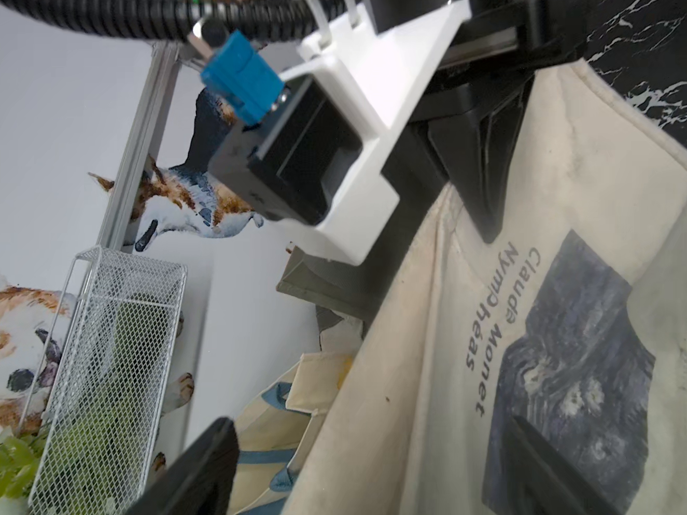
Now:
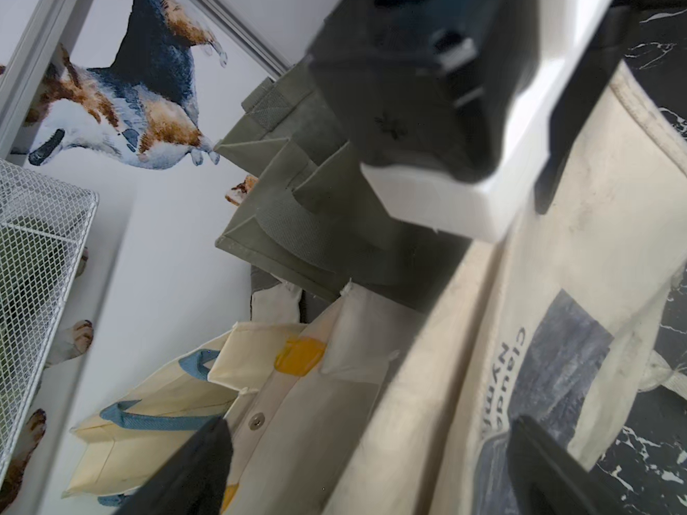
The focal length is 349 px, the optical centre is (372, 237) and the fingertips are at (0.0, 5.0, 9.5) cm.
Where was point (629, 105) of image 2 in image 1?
[596, 90]
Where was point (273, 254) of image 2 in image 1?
[324, 290]
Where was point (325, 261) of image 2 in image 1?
[367, 290]
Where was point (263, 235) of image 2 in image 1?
[313, 275]
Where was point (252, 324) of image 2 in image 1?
[317, 355]
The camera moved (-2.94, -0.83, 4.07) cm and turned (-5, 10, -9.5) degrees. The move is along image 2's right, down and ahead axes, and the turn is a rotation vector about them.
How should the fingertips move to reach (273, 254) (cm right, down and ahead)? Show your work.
In image 1: (324, 290)
Lens distortion: small
Corrected for the turn = (324, 290) rotated by (5, -10, 9.5) degrees = (255, 247)
Parallax in x = 255 - 273 = -18 px
Pixels from centre = 255 - 372 = -117 px
Depth = (focal length × move right - pixels from centre × move ahead) / parallax = (349 × (-2.94) - (-117) × 4.07) / (-18) = (-1026.06 - (-476.19)) / (-18) = -549.87 / (-18) = 30.5 cm
Right of the camera = (x - centre x) × depth / focal length = (273 - 372) × 30.5 / 349 = -8.7 cm
Down from the camera = (y - centre y) × depth / focal length = (254 - 237) × 30.5 / 349 = 1.5 cm
From the fingertips = (right, down, depth) - fingertips = (-8.7, 1.5, 30.5) - (0.0, 5.0, 9.5) = (-8.7, -3.5, 21.0) cm
Between the fingers? no
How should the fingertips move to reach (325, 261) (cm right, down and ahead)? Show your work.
In image 1: (367, 290)
Lens distortion: small
Corrected for the turn = (367, 290) rotated by (5, -10, 9.5) degrees = (300, 253)
Parallax in x = 300 - 325 = -25 px
Pixels from centre = 300 - 372 = -72 px
Depth = (focal length × move right - pixels from centre × move ahead) / parallax = (349 × (-2.94) - (-72) × 4.07) / (-25) = (-1026.06 - (-293.04)) / (-25) = -733.02 / (-25) = 29.3 cm
Right of the camera = (x - centre x) × depth / focal length = (325 - 372) × 29.3 / 349 = -3.9 cm
Down from the camera = (y - centre y) × depth / focal length = (261 - 237) × 29.3 / 349 = 2.0 cm
From the fingertips = (right, down, depth) - fingertips = (-3.9, 2.0, 29.3) - (0.0, 5.0, 9.5) = (-3.9, -3.0, 19.8) cm
Between the fingers? no
